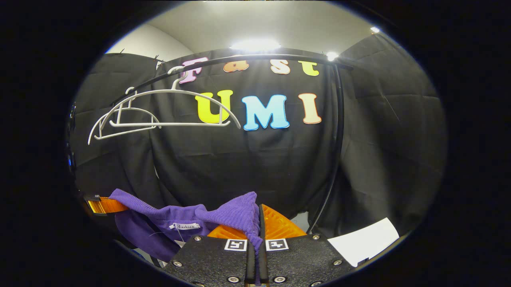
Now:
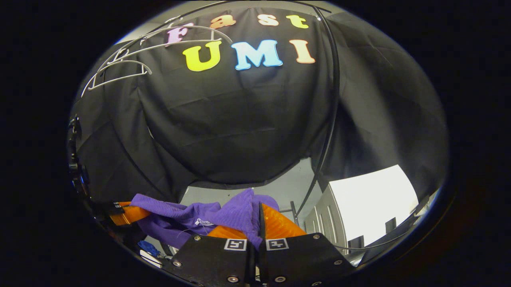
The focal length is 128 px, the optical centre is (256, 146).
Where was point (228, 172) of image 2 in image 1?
hidden
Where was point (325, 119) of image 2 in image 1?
[325, 179]
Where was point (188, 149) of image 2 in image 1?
[190, 196]
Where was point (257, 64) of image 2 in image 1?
[264, 125]
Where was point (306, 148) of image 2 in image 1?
[304, 203]
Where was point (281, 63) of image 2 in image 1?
[287, 124]
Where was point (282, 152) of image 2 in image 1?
[280, 210]
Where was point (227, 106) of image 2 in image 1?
[232, 165]
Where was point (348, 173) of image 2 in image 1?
[341, 228]
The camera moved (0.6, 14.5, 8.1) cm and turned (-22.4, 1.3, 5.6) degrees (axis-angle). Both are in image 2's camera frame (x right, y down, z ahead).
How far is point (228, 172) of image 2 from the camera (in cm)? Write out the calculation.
Match in image 1: hidden, so can't triangulate
Depth by eye ≈ 120.8 cm
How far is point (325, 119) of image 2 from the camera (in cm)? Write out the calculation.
Match in image 1: (325, 179)
Lens distortion: too large to triangulate
Depth by eye ≈ 106.8 cm
